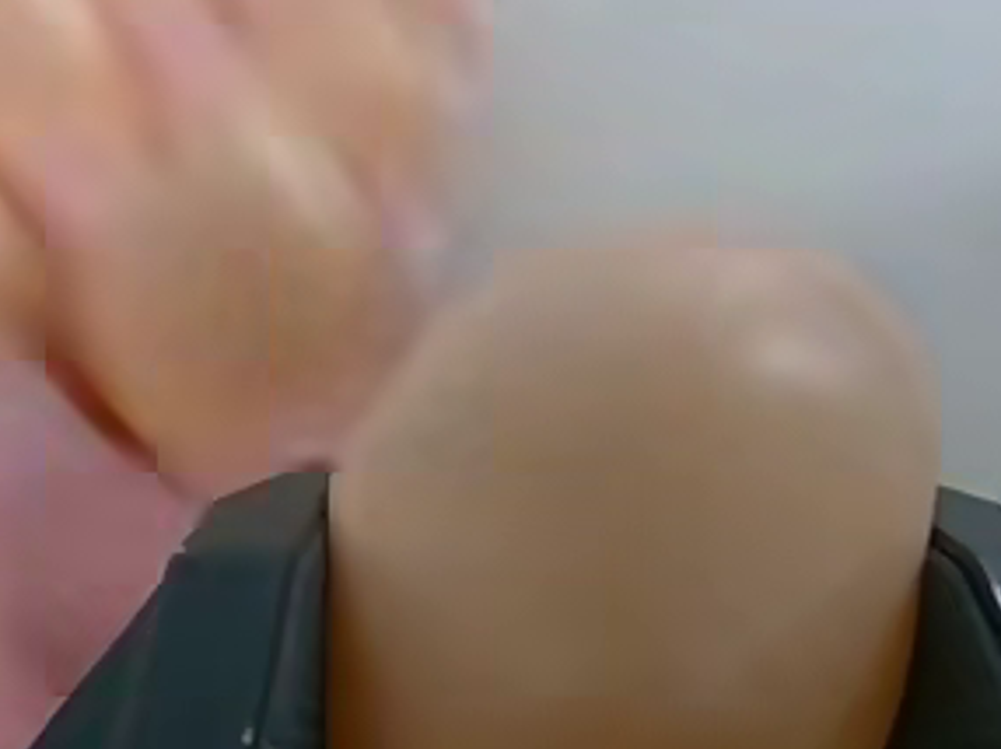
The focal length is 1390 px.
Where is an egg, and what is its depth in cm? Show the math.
Pixel: (638, 495)
Endpoints: (332, 581), (913, 591)
Apparent size = √((913 - 332)² + (591 - 581)²) = 581 px
Real size ≈ 3.4 cm
Depth = focal length · real size / apparent size = 1390 · 3.4 / 581 = 8.1 cm
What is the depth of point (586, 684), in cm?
7.7
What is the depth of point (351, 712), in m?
0.082
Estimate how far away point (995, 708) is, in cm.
7.0
